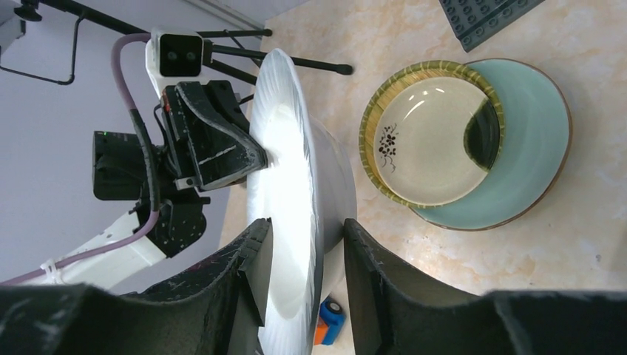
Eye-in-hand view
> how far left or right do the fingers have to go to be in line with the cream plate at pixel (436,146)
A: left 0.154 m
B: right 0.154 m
B
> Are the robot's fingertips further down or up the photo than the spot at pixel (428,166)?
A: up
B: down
B
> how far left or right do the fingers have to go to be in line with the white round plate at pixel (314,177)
Right 0.004 m
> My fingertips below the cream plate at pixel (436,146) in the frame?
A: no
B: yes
B
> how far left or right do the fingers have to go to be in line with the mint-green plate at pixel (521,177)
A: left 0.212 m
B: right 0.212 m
B
